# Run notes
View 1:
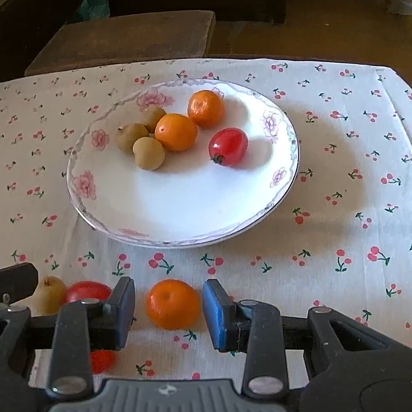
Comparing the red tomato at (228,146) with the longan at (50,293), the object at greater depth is the red tomato.
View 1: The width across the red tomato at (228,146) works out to 0.032 m.
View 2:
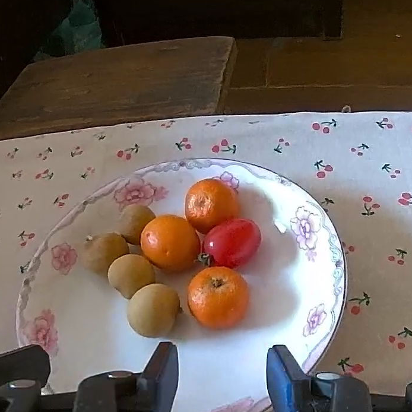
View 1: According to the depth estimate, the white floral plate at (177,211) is 0.258 m from the camera.
